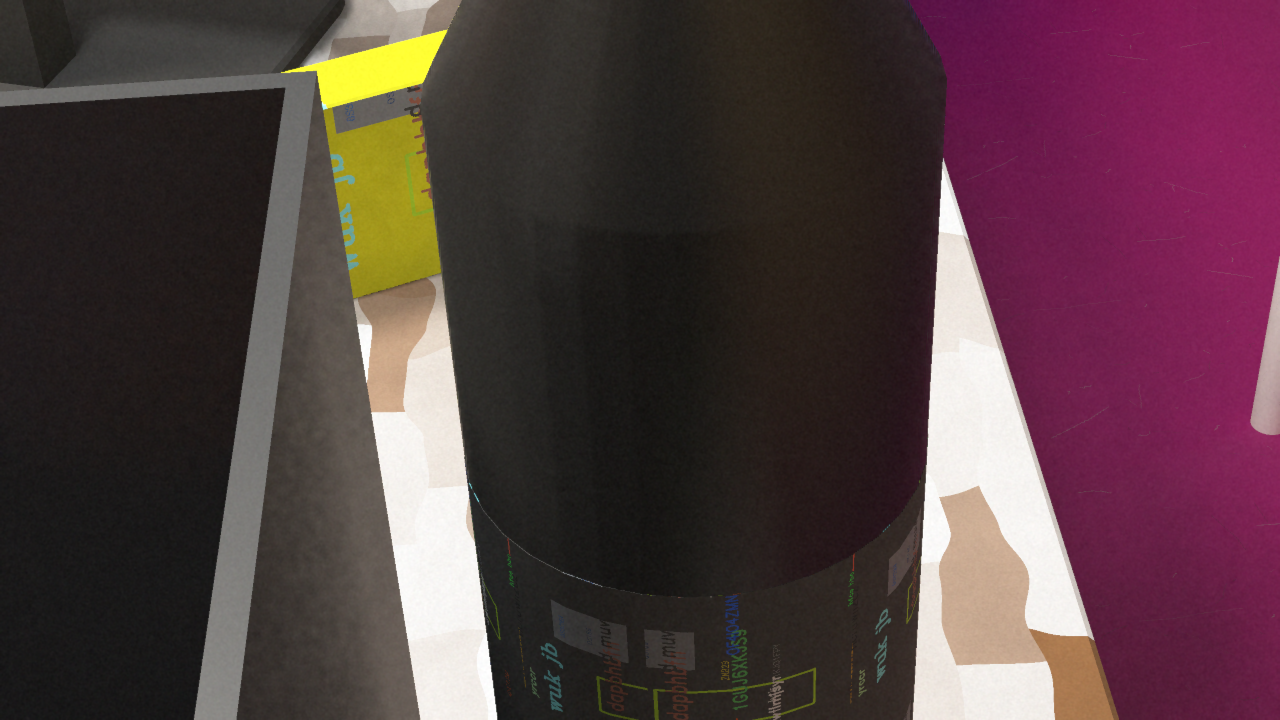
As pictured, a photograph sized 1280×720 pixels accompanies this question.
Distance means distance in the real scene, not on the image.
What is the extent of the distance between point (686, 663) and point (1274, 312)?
1261 mm

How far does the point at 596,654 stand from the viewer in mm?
382

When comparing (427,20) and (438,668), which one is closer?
(438,668)

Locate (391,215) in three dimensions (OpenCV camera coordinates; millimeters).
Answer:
(-81, -47, 688)

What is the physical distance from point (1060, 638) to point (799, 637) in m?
0.208

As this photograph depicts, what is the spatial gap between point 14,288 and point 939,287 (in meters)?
0.362

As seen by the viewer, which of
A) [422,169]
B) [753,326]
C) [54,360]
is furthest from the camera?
[422,169]

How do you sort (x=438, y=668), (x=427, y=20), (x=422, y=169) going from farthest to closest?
1. (x=427, y=20)
2. (x=422, y=169)
3. (x=438, y=668)

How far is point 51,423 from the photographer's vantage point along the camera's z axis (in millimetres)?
424

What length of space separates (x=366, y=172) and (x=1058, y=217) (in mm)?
1261

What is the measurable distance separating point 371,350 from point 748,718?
1.043 feet

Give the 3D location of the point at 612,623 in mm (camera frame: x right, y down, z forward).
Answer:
(-5, 47, 375)

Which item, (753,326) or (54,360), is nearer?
(753,326)

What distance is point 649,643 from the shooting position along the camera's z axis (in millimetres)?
376

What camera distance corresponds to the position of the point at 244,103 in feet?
1.250

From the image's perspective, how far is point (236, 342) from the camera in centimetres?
41.4

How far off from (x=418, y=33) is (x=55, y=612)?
0.426 metres

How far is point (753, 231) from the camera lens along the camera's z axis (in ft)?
1.051

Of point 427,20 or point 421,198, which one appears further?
point 427,20

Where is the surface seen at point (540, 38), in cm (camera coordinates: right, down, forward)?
(-1.5, -4.9, 32.1)

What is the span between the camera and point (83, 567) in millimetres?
449

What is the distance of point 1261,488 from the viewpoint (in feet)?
5.134

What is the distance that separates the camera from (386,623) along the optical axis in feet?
1.427
